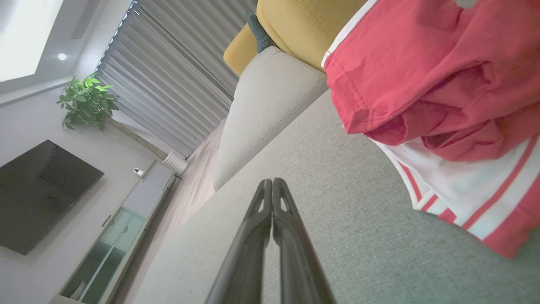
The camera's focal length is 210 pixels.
the dark screen at pixel (37, 194) vs the plant at pixel (86, 101), which is further away
(A) the plant
(B) the dark screen
(A) the plant
Give me the depth of the garment at pixel (443, 97).
(A) 7 cm
(B) 13 cm
(B) 13 cm
ok so the spot at (387, 136) and the spot at (87, 155), which one is further away from the camera in this shot
(A) the spot at (87, 155)
(B) the spot at (387, 136)
(A) the spot at (87, 155)
Compare the spot at (76, 259) with the spot at (173, 36): which one is closer to the camera?
(A) the spot at (173, 36)
(B) the spot at (76, 259)
(B) the spot at (76, 259)
